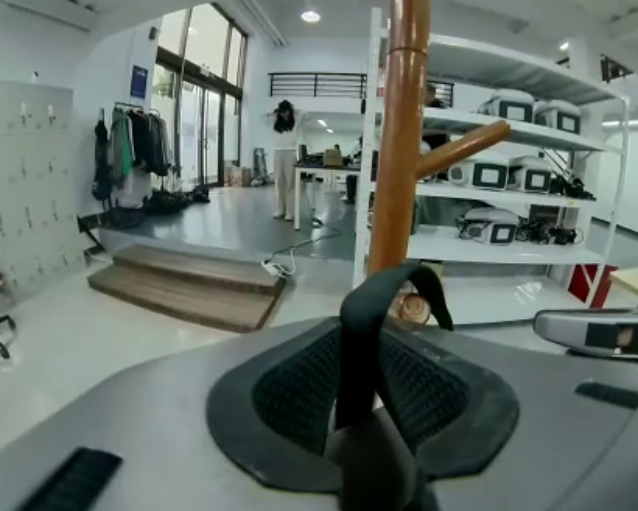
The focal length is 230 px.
Range to the coat rack @ (397, 89)?
Answer: Roughly 0.13 metres.
Which is nearer to us in this shot, the surface at (554, 298) or the surface at (265, 0)?
Answer: The surface at (554, 298).
If I'm looking through this camera, how far away is the surface at (181, 116)?
Answer: Roughly 3.79 metres.
the camera and the surface at (386, 250) more than 0.37 metres apart? Yes or no?
Answer: No.
